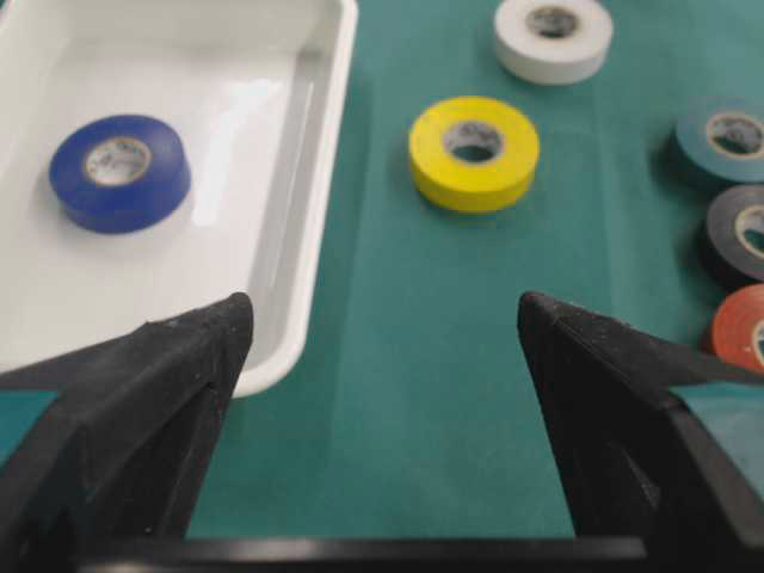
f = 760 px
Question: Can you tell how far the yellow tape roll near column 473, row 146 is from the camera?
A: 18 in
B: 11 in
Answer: A

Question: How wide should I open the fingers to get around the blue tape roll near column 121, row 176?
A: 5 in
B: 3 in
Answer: B

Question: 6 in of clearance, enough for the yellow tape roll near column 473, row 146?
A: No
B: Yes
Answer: B

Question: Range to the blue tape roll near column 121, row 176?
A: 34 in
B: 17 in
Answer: B

